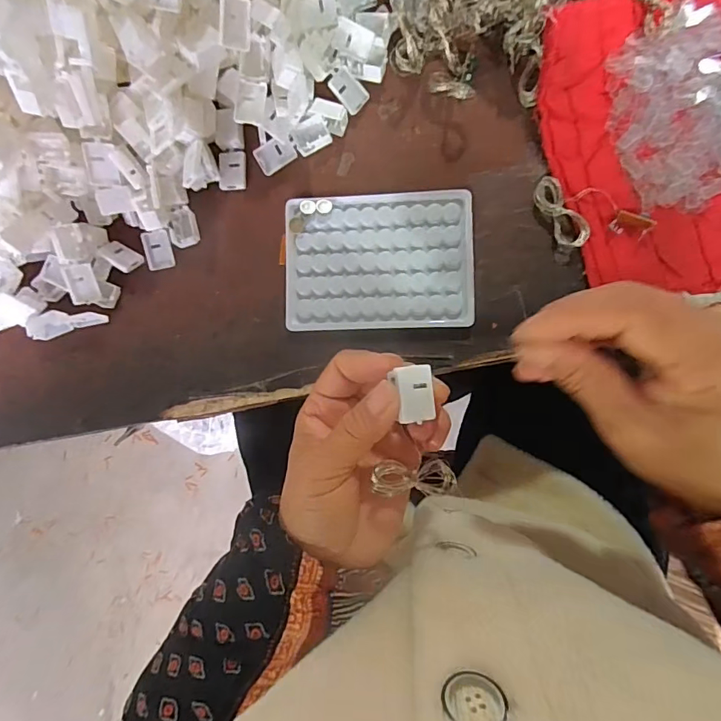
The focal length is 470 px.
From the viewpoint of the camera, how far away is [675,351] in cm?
17.3

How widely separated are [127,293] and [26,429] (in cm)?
13.1

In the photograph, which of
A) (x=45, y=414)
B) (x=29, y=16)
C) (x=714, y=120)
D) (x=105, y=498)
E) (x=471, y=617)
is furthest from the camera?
(x=105, y=498)

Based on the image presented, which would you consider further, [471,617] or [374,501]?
[374,501]

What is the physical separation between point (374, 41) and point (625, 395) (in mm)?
282

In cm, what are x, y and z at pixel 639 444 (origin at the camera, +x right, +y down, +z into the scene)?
(12.1, 3.7, 20.3)

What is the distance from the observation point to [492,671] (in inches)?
7.45

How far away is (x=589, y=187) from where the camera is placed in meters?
0.311

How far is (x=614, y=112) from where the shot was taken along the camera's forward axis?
313 millimetres

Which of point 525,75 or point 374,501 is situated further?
point 525,75

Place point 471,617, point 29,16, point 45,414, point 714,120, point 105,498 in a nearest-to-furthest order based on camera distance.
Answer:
point 471,617 < point 29,16 < point 714,120 < point 45,414 < point 105,498

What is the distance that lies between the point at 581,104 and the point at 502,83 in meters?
0.055

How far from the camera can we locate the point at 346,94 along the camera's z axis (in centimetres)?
33.2

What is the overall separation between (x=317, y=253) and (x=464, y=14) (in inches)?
7.22

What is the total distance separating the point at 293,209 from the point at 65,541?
1.145 metres

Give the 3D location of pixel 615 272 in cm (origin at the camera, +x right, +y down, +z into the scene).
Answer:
(16.7, -5.8, 30.7)

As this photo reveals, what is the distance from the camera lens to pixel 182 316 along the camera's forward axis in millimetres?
344

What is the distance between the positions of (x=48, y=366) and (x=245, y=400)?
154mm

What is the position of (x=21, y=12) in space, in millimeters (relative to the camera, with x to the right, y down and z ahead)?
(-179, -184, 247)

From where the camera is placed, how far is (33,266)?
350 millimetres

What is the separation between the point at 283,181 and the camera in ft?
1.120

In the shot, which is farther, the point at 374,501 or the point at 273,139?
the point at 273,139

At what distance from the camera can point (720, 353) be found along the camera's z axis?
0.561ft
